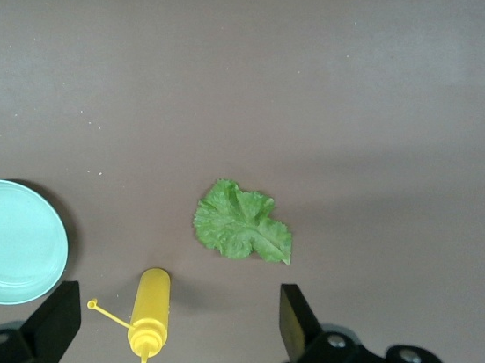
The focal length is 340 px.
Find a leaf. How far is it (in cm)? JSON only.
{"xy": [233, 225], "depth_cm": 52.1}
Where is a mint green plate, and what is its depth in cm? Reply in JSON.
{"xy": [1, 236], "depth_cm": 52.7}
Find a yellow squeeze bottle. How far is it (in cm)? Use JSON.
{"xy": [147, 335], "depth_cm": 39.7}
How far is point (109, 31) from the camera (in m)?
0.48
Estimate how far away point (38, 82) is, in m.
0.49
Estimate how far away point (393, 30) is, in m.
0.48
